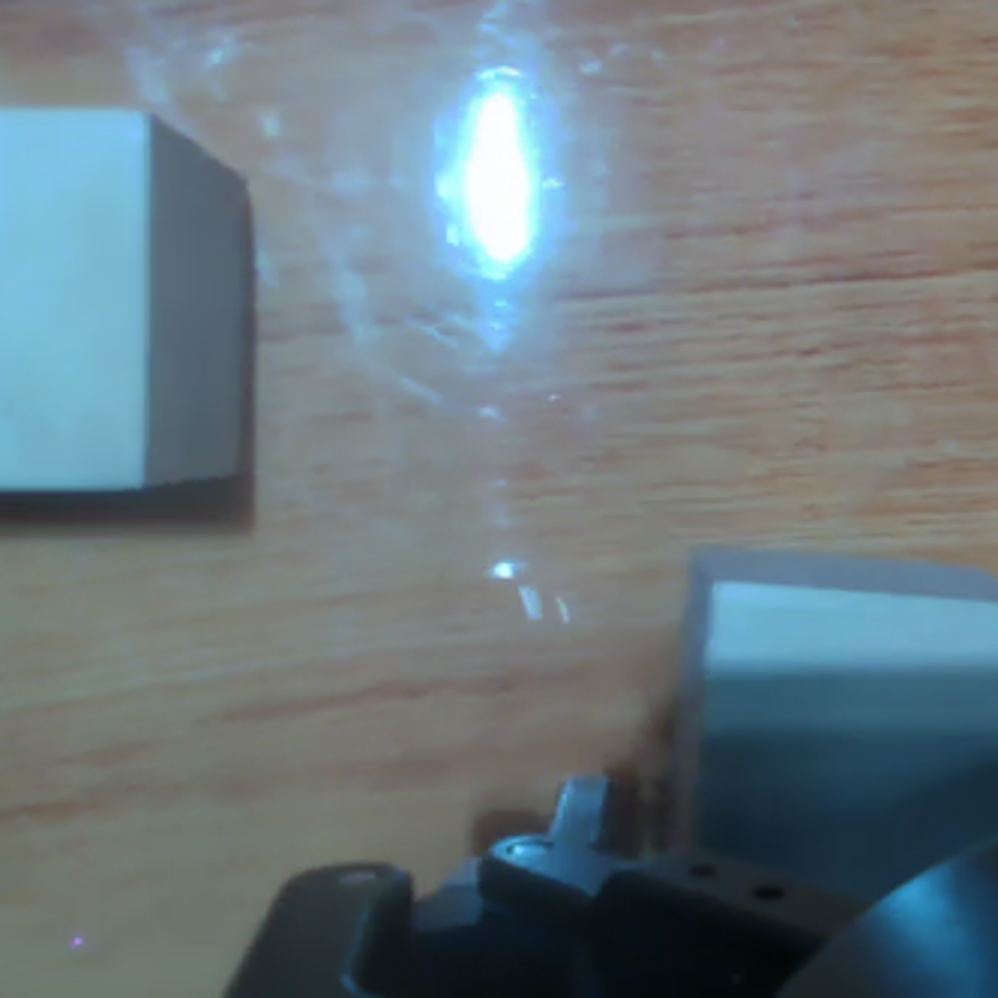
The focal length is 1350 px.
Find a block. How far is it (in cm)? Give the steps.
Pixel: (13, 244)
Opposite edges: (13, 109), (13, 490)
Span in the image = 490 − 109 = 381 px
Physical span ≈ 6.0 cm
Depth = focal length × physical span / span in the image = 1350 × 6.0 / 381 = 21.3 cm
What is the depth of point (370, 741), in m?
0.280
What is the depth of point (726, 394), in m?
0.282
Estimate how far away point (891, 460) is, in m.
0.284
